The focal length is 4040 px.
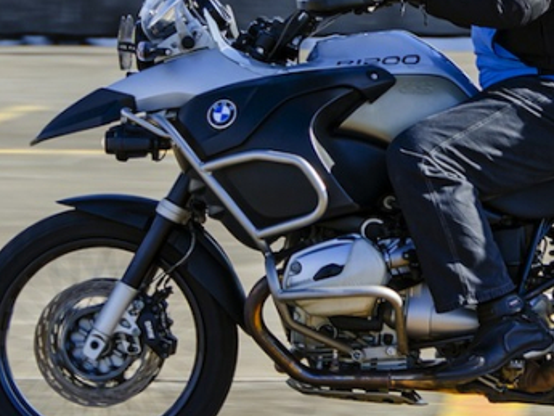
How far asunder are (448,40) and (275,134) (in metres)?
24.4

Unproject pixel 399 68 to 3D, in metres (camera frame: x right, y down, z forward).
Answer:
(0.33, -0.38, 10.86)

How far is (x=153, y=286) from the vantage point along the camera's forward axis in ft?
36.9

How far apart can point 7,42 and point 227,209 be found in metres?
25.7

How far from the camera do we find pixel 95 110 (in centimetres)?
1098

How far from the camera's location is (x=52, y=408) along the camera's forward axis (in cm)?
1147

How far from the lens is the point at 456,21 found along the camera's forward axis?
10352mm

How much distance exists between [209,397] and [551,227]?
109cm

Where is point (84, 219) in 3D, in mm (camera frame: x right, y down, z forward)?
(-535, 31, 11251)

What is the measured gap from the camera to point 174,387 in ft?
37.4

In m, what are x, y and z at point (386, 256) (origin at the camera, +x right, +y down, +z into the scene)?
(0.29, 0.13, 10.80)

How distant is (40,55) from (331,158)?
935 inches

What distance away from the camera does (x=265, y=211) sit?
1093 centimetres

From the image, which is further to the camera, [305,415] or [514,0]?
[305,415]

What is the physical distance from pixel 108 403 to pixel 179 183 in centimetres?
66

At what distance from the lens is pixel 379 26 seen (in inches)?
1352

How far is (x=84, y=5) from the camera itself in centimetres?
3658

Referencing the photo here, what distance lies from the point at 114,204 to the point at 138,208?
7cm

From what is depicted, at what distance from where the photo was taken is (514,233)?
11011 millimetres
